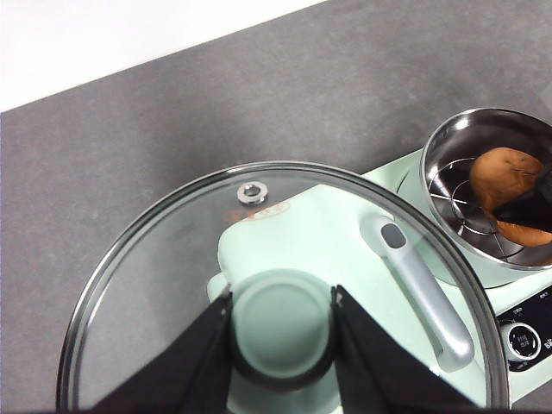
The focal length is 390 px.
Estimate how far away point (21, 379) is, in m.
0.399
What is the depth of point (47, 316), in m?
0.425
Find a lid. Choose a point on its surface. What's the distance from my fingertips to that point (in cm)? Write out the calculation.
Where the fingertips would meet: pixel (285, 301), depth: about 12.3 cm
Lid: pixel (277, 233), depth: about 26.5 cm
Ahead = object depth - fingertip depth = 26.5 - 12.3 = 14.2 cm
Right of the fingertips: about -0.5 cm
Down from the fingertips: about -1.2 cm
Distance = sqrt(ahead^2 + right^2 + down^2) = sqrt(14.2^2 + (-0.5)^2 + (-1.2)^2) = 14.3 cm
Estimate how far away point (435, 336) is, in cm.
32.6
